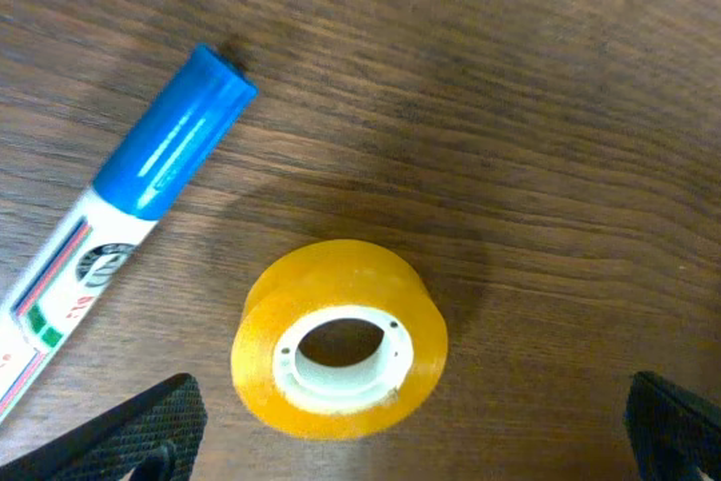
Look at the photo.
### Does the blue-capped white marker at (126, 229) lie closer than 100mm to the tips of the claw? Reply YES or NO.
YES

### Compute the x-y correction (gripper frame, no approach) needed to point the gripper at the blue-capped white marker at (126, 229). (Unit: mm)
Left: 63mm / up: 33mm

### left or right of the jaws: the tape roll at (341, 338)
Left

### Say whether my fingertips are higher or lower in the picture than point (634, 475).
Higher

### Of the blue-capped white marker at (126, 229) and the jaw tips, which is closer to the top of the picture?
The blue-capped white marker at (126, 229)

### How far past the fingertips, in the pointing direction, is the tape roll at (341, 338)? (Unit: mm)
Approx. 35mm

